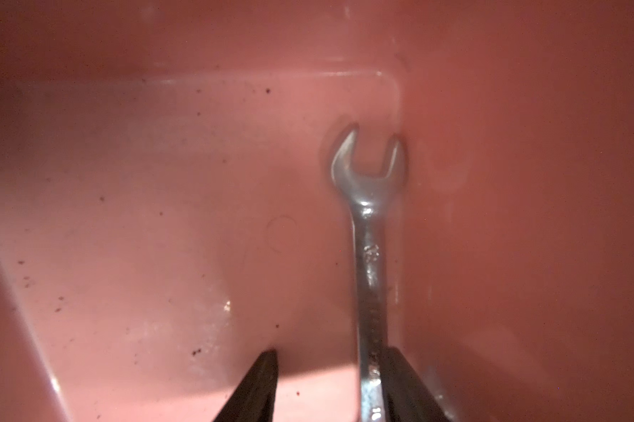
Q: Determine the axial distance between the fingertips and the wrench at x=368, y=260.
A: 0.5 inches.
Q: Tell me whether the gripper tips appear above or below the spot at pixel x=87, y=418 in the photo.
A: Above.
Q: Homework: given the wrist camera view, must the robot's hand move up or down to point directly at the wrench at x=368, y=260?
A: Up.
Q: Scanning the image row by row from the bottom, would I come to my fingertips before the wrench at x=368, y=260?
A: Yes.
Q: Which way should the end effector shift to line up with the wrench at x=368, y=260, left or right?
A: Right.
